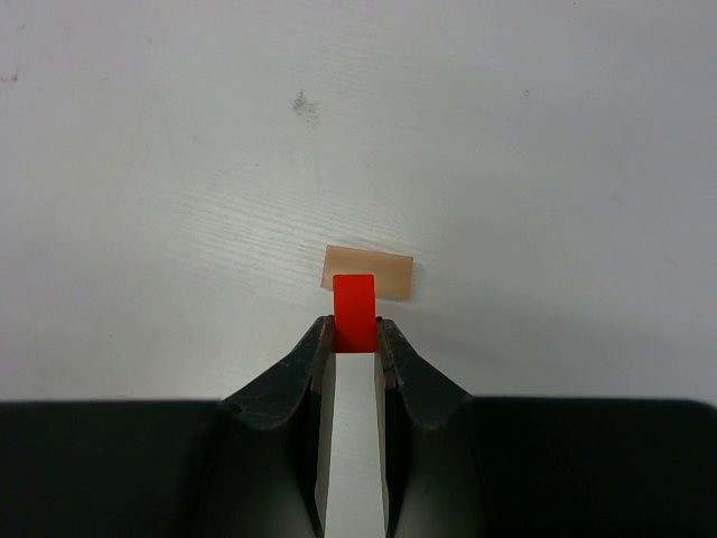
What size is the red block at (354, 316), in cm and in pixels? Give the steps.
Actual size: about 2.4 cm
Edges: (354, 274), (355, 352)
Size in pixels = sqrt((355 - 354)^2 + (352 - 274)^2) = 78 px
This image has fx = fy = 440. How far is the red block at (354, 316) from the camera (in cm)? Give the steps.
Distance = focal length * actual size / size in pixels = 440 * 2.4 / 78 = 13.5 cm
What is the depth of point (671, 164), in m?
0.270
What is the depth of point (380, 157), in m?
0.276
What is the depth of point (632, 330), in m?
0.266
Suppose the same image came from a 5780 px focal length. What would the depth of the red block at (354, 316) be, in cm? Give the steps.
Distance = focal length * actual size / size in pixels = 5780 * 2.4 / 78 = 177.8 cm
